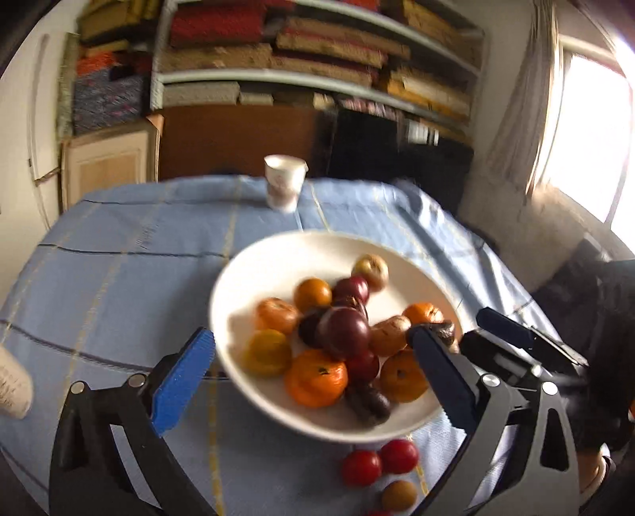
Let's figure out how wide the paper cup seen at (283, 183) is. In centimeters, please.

Looks like 6.2 cm.

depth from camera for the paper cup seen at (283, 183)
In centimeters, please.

I'd say 38.8 cm.

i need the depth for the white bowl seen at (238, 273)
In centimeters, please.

About 23.6 cm from the camera.

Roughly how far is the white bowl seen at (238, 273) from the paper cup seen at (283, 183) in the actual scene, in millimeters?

Best guess: 210 mm.

